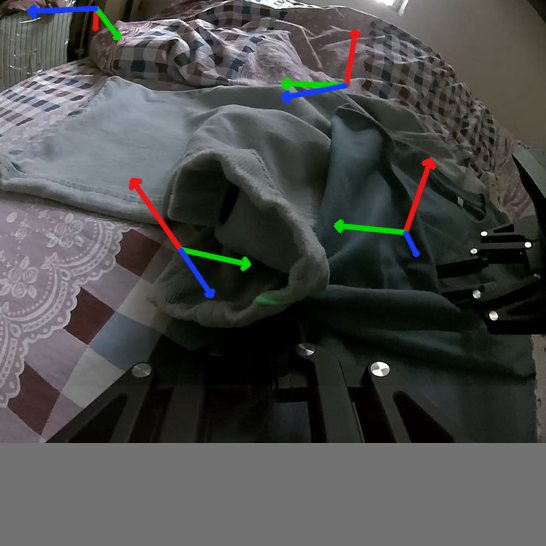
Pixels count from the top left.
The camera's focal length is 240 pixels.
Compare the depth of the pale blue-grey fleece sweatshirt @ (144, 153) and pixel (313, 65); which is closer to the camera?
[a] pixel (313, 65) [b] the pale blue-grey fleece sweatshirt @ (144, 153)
b
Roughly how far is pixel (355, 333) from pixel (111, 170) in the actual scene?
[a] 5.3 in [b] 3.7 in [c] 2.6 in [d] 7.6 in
d
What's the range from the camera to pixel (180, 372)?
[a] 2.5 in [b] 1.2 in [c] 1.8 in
a
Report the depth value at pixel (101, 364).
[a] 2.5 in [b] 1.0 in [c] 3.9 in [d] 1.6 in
a
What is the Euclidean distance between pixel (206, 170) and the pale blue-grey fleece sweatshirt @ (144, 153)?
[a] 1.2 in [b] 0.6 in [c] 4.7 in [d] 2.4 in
c
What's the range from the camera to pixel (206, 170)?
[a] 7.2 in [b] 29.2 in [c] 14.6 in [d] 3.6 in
d
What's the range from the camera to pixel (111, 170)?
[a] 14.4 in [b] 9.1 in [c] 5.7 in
c
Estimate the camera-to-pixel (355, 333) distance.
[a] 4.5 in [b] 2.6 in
a
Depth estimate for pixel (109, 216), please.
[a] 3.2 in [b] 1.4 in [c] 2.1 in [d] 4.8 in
d
